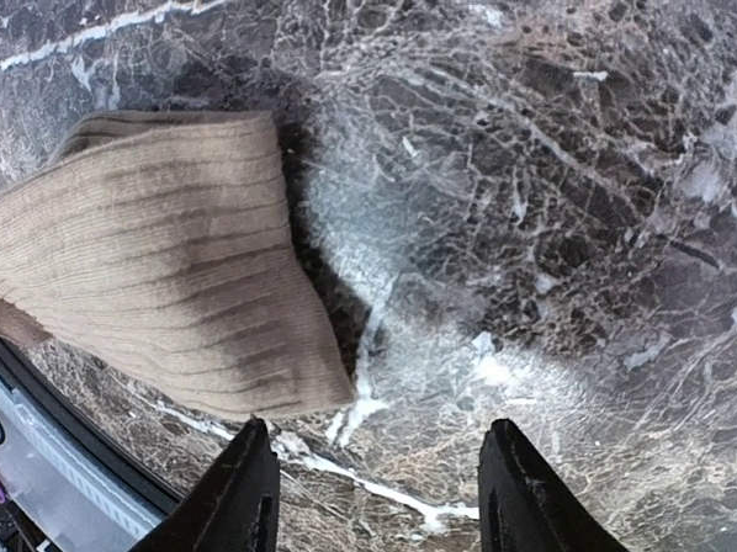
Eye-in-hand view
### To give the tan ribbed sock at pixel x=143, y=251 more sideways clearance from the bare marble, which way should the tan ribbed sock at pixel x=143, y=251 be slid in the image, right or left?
left

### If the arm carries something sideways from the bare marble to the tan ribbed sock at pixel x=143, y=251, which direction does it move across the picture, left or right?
left

